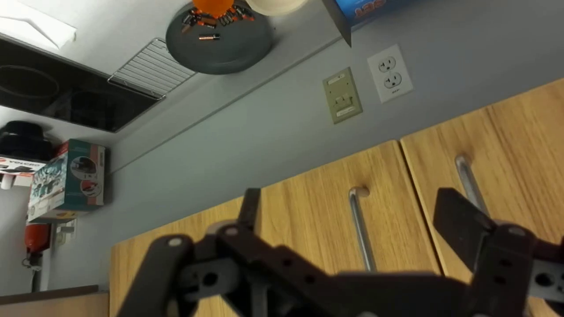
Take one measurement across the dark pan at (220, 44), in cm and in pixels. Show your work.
Real span: about 25.8 cm
Edges: (166, 34), (270, 48)
Apparent span = sqrt((270 - 166)^2 + (48 - 34)^2) = 105 px
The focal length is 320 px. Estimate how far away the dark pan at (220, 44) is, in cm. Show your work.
Distance = focal length * real span / apparent span = 320 * 25.8 / 105 = 78.6 cm
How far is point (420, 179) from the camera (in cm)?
25.1
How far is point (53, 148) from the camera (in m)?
1.194
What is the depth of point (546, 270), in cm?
11.1
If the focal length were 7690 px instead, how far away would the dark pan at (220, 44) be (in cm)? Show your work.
Distance = focal length * real span / apparent span = 7690 * 25.8 / 105 = 1889.5 cm
